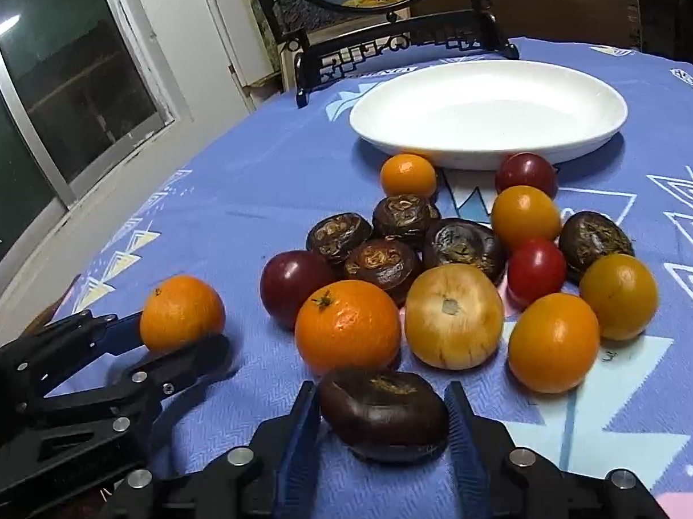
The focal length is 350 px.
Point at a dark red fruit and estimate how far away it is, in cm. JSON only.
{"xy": [294, 275], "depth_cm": 16.6}
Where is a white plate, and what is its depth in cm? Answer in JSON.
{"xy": [474, 113], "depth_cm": 30.8}
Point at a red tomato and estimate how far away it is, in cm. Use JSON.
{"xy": [538, 265], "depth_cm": 14.4}
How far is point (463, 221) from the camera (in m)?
0.175
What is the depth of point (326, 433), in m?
0.133
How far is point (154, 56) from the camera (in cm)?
91.1
